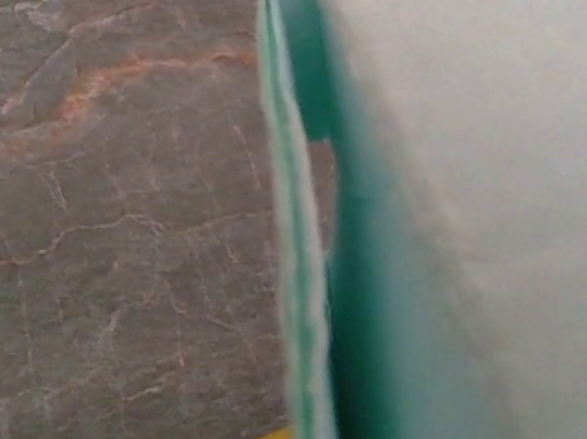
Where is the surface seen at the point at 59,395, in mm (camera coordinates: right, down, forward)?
(-55, 42, 179)

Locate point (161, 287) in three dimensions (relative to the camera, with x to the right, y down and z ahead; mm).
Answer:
(-35, 18, 198)

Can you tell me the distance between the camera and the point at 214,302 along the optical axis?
203 mm

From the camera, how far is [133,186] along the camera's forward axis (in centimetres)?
20.5

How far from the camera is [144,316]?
0.636ft

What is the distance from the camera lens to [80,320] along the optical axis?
0.187 meters

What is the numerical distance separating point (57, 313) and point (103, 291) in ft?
0.040

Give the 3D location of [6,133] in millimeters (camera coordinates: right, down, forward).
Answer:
(-75, -23, 195)

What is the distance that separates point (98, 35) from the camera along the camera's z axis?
0.216m

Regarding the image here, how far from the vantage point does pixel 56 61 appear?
0.208 meters

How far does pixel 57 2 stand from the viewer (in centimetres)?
21.4

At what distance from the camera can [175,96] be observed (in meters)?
0.220

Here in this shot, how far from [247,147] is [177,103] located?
25 mm

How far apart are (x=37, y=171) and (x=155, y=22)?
6.2 centimetres

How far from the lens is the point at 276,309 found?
21.0 cm
